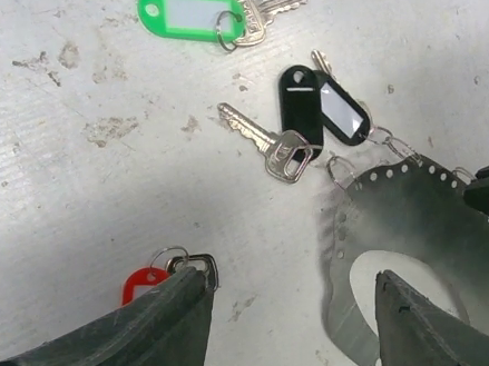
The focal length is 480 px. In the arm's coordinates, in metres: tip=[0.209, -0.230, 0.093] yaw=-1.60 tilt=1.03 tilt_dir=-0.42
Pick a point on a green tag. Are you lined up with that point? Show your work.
Green tag: pixel (182, 11)
Spot straight below the gripper: (195, 263)
Gap right in the picture ≈ -0.011 m
Gap up in the picture ≈ 0.113 m
Picture right, in the arm's axes = (cos(yaw), sin(yaw)) = (cos(-1.60), sin(-1.60)) = (-0.029, -1.000)
Picture up, in the arm's axes = (-sin(yaw), cos(yaw)) = (1.000, -0.029)
Move = gap right × picture right + gap up × picture up = -0.011 × (-0.029, -1.000) + 0.113 × (1.000, -0.029) = (0.113, 0.008) m
Target = tip + move = (0.209, -0.230) + (0.113, 0.008) = (0.322, -0.222) m
Length of the move = √(0.113² + 0.008²) = 0.113 m
Lined up (within 0.02 m)? 0.113 ≥ 0.02, so no
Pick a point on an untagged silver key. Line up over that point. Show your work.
Untagged silver key: pixel (277, 145)
Spot straight below the gripper: (195, 263)
Gap right in the picture ≈ 0.040 m
Gap up in the picture ≈ 0.058 m
Picture right, in the arm's axes = (cos(yaw), sin(yaw)) = (cos(-1.60), sin(-1.60)) = (-0.029, -1.000)
Picture up, in the arm's axes = (-sin(yaw), cos(yaw)) = (1.000, -0.029)
Move = gap right × picture right + gap up × picture up = 0.040 × (-0.029, -1.000) + 0.058 × (1.000, -0.029) = (0.057, -0.042) m
Target = tip + move = (0.209, -0.230) + (0.057, -0.042) = (0.266, -0.272) m
Length of the move = √(0.057² + (-0.042)²) = 0.071 m
Lined up before moving (within 0.02 m)? 0.071 ≥ 0.02, so no
